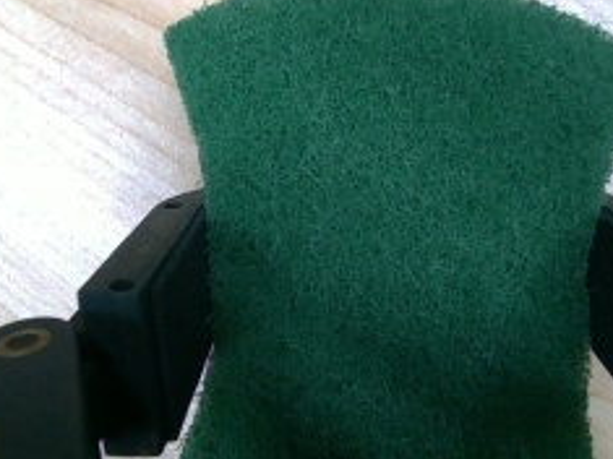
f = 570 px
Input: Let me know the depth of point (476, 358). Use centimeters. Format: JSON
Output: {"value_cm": 7.9}
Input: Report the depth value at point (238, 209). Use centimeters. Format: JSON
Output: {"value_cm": 8.3}
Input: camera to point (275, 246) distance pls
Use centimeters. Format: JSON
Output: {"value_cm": 8.2}
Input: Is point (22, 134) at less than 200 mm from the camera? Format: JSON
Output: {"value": true}
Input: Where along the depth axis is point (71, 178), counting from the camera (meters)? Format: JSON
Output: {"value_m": 0.117}
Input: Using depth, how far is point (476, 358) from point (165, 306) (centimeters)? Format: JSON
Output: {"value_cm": 4.3}
